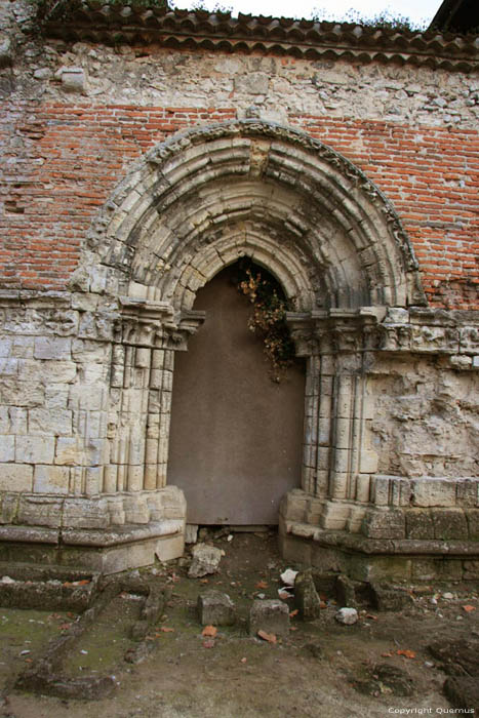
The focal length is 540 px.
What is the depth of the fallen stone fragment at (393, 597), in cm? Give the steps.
Endpoints: (371, 597), (412, 598)
Actual size ≈ 38.1 cm
Size in pixels = √((412 − 371)² + (598 − 597)²) = 41 px
Distance = focal length × actual size / size in pixels = 540 × 38.1 / 41 = 501.8 cm
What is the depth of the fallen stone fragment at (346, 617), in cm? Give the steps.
Endpoints: (335, 616), (358, 616)
Actual size ≈ 20.7 cm
Size in pixels = 358 − 335 = 23 px
Distance = focal length × actual size / size in pixels = 540 × 20.7 / 23 = 486.0 cm
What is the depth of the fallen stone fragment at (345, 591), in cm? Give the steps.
Endpoints: (342, 575), (347, 607)
Actual size ≈ 30.8 cm
Size in pixels = √((347 − 342)² + (607 − 575)²) = 32 px
Distance = focal length × actual size / size in pixels = 540 × 30.8 / 32 = 519.8 cm
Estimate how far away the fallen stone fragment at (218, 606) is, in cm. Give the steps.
Endpoints: (197, 609), (235, 609)
Actual size ≈ 33.1 cm
Size in pixels = 235 − 197 = 38 px
Distance = focal length × actual size / size in pixels = 540 × 33.1 / 38 = 470.4 cm
